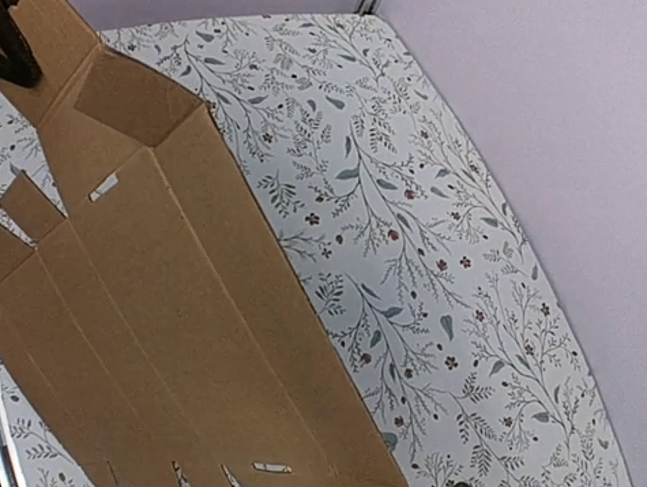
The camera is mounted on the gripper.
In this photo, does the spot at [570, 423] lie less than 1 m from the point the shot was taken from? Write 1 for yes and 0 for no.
1

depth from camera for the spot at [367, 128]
About 0.655 m

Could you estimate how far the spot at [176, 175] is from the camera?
About 0.174 m

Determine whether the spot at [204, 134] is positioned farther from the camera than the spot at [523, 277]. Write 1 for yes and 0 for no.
0

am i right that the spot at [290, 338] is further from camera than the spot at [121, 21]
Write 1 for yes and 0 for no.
0

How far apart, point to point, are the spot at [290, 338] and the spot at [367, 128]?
About 0.517 m

